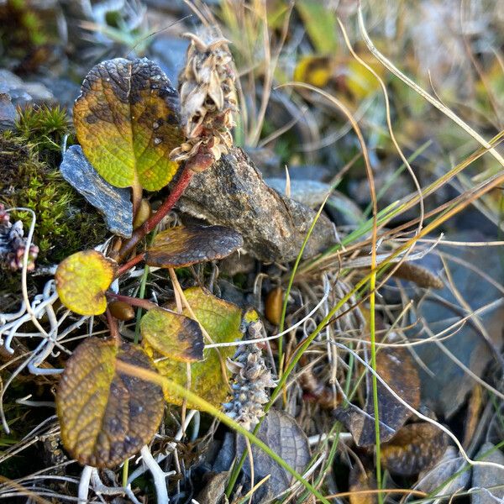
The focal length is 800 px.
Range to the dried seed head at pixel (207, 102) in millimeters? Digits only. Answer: 123
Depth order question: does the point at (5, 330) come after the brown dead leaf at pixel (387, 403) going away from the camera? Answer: Nope
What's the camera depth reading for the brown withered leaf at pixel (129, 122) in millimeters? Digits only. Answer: 140
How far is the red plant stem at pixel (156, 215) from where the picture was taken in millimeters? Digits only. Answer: 139
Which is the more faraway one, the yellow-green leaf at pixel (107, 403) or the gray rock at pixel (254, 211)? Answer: gray rock
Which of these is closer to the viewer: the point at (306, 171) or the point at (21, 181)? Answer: point at (21, 181)
